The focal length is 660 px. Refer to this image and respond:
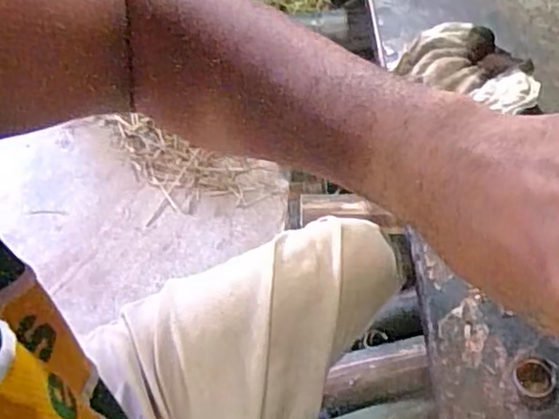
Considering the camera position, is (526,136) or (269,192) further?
(269,192)

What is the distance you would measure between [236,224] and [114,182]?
0.901ft

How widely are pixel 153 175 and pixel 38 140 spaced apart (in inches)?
11.20

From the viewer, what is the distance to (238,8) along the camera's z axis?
1.122ft

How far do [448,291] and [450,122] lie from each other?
331 mm

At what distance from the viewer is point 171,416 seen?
21.50 inches

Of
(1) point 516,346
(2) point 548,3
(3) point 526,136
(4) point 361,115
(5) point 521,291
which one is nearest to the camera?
(5) point 521,291

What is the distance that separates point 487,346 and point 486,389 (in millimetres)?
37

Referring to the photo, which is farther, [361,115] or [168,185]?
[168,185]

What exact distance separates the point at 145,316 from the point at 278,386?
0.461 ft

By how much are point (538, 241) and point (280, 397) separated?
434 millimetres

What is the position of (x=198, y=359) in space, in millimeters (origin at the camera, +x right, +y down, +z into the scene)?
(-72, 134, 591)

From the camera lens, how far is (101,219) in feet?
4.30

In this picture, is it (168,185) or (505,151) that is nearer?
(505,151)

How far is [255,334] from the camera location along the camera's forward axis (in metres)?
0.60

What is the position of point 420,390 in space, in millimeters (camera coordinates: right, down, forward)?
(200, 257, 915)

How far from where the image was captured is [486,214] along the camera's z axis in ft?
0.76

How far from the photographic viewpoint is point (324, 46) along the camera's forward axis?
0.31 metres

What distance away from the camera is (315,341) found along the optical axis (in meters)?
0.62

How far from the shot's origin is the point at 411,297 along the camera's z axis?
3.140 ft

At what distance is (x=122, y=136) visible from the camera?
1416mm

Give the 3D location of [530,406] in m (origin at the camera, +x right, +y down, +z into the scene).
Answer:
(0.197, 0.155, 0.503)

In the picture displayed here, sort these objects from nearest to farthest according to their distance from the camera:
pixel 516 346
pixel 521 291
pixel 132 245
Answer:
1. pixel 521 291
2. pixel 516 346
3. pixel 132 245
